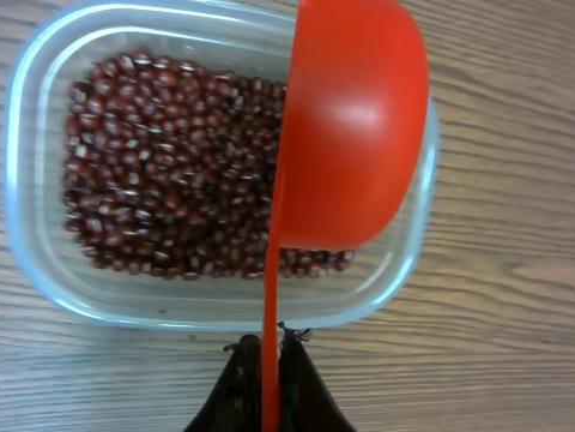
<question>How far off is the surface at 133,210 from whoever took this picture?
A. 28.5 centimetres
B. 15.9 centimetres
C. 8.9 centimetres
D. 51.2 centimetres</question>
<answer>B</answer>
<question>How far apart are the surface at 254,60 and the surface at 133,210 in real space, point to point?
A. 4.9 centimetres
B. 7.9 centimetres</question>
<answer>B</answer>
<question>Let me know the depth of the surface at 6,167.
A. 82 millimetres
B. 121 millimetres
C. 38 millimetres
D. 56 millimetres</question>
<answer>B</answer>
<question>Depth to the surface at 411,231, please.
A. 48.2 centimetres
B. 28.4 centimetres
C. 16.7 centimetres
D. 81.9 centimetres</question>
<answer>C</answer>
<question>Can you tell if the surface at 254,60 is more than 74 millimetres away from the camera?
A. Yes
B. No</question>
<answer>A</answer>
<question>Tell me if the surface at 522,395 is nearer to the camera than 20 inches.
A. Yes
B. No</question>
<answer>A</answer>
